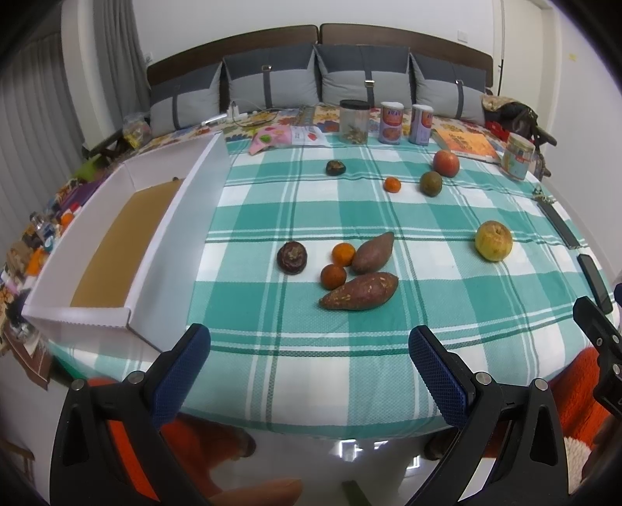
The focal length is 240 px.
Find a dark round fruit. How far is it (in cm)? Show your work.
Position in the image: (291, 257)
Endpoints: (291, 241), (291, 274)
Apparent size = 274 − 241 = 33 px
True size ≈ 4.5 cm
Depth = focal length × true size ÷ apparent size = 240 × 4.5 ÷ 33 = 32.7 cm
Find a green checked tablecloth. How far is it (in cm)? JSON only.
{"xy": [350, 350], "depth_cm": 24.1}
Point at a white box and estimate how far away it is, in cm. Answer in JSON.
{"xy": [116, 229], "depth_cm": 41.9}
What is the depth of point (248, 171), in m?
0.526
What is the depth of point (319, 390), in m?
0.214
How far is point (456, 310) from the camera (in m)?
0.256
